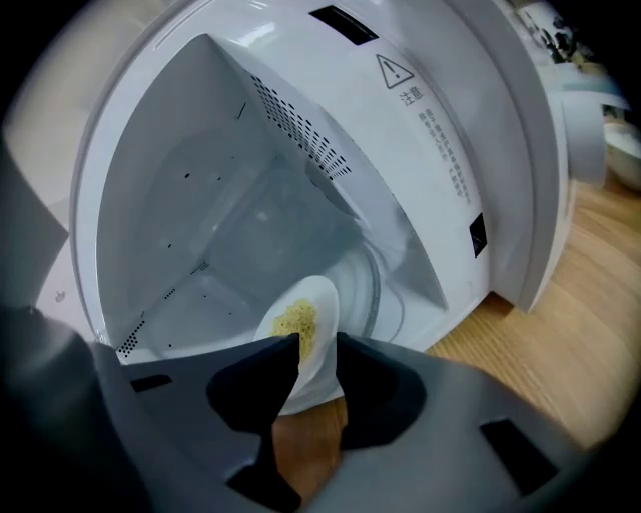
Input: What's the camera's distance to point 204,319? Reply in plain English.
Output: Point 204,319 lies at roughly 233 mm from the camera.
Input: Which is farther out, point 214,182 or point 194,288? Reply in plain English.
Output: Of point 214,182 and point 194,288, the more distant from the viewpoint is point 194,288.
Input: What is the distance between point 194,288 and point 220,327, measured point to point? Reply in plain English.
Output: Measured in 3D, the distance from point 194,288 to point 220,327 is 92 mm.
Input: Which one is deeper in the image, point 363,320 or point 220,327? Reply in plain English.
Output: Depth comparison of point 220,327 and point 363,320: the farther is point 220,327.
